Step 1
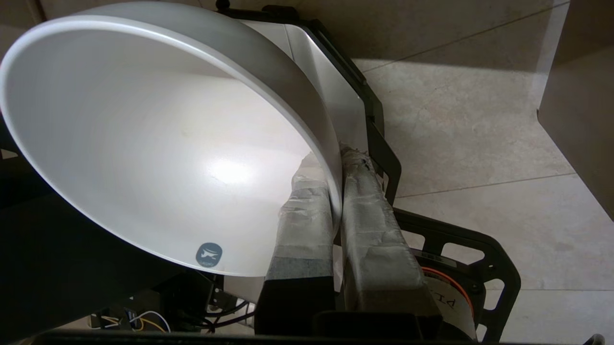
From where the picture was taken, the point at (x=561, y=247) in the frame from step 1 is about 75.1 centimetres away.
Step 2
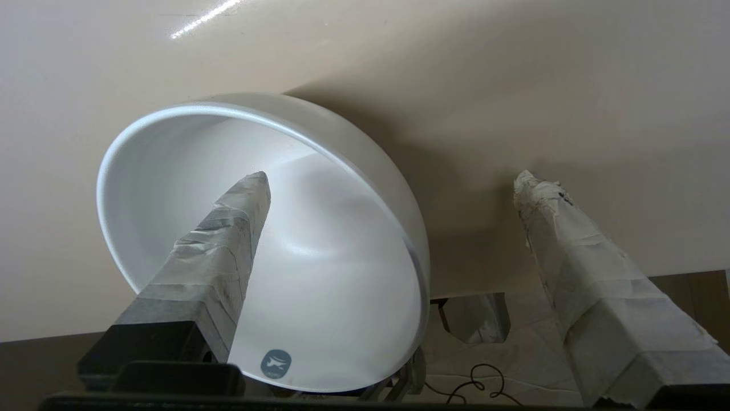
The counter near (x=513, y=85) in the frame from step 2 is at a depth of 12.5 centimetres.
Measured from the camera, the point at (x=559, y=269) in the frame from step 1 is 78.0 centimetres away.
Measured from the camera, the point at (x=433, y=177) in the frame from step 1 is 77.8 centimetres away.
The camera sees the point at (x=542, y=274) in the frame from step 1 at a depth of 80.2 centimetres.
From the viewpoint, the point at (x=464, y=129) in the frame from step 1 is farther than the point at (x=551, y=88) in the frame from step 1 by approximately 15.2 centimetres.
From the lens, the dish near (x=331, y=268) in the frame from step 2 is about 14.9 centimetres away.
